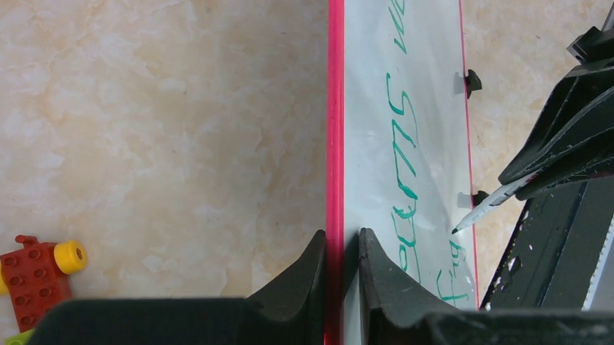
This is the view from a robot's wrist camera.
Suppose you tipped the photo onto its side so its top edge faced right. Which of the red toy brick at (36, 280) or the marker at (508, 190) would sit nearer the right edge?
Answer: The marker
In an image editor, if I drag the gripper horizontally until it overlaps the marker at (508, 190), which direction, right or left, do I drag?
Answer: Right
Suppose a toss meant for the marker at (508, 190) hit the red toy brick at (36, 280) instead. Did it go wide to the right or left of the target, as seen by the camera?
Answer: Left
If you slide a card upward over the picture from the bottom, which of the marker at (508, 190) or the red toy brick at (36, 280) disappears later?
Answer: The marker
